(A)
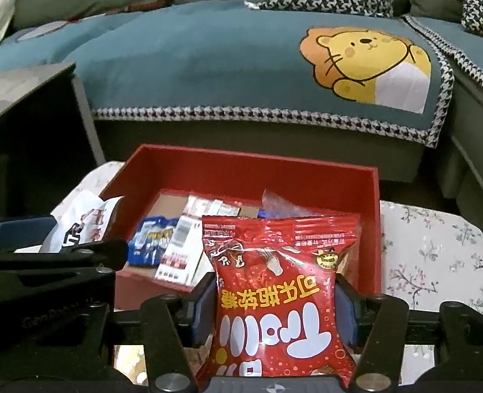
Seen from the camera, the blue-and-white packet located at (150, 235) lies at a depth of 360 mm.
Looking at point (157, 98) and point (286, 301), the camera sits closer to point (286, 301).
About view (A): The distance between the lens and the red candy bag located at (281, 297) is 129 mm.
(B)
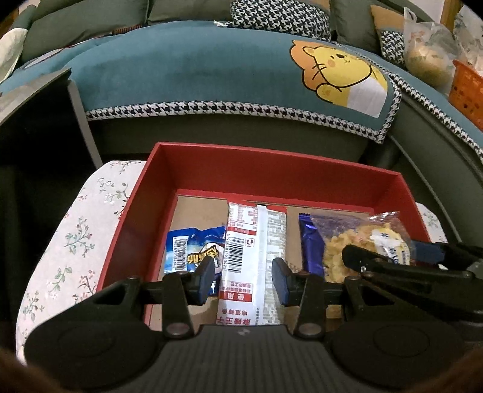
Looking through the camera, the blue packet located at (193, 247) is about 202 mm away.
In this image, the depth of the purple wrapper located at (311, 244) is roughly 217 mm.
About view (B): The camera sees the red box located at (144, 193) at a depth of 187 mm.
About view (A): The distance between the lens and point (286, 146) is 622 mm.
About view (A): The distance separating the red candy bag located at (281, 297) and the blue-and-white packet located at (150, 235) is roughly 257 mm.
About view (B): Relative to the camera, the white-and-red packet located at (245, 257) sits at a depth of 191 mm.
